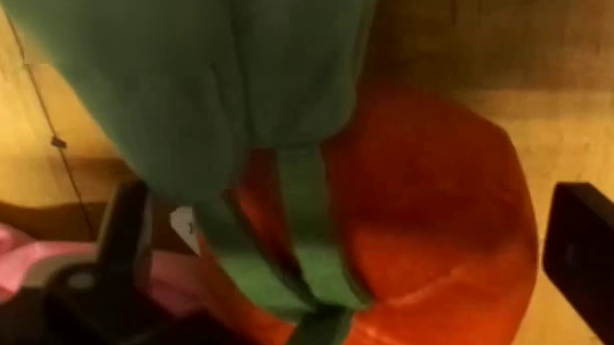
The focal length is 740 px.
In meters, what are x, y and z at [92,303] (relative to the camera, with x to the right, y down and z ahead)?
(-0.032, 0.019, 0.108)

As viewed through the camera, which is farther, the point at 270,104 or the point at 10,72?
the point at 10,72

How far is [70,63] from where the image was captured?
14.3cm

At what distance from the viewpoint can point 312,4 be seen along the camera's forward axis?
0.13 meters

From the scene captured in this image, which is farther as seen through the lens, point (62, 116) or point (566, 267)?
point (62, 116)

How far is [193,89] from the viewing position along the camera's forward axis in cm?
13.2

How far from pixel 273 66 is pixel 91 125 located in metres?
0.10

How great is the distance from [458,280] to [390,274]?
0.54 inches

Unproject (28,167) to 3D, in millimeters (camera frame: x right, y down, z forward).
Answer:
(-89, -1, 230)

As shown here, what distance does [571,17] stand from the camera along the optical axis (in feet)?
0.61

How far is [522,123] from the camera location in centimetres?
21.2

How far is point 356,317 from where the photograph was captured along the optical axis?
0.16 m

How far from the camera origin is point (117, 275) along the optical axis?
4.62 inches

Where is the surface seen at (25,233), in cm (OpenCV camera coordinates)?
(-9.8, 2.2, 25.3)

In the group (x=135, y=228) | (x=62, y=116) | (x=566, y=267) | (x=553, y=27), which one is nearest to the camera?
(x=135, y=228)

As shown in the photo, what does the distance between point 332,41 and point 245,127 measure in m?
0.02

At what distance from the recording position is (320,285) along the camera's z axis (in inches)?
5.94

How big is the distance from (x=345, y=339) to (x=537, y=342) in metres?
0.15

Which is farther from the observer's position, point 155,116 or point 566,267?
point 566,267

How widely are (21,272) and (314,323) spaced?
0.362 feet

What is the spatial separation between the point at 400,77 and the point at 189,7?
3.40 inches

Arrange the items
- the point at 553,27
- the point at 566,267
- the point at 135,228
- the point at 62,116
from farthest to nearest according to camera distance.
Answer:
1. the point at 62,116
2. the point at 553,27
3. the point at 566,267
4. the point at 135,228

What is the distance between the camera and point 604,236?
0.486 feet
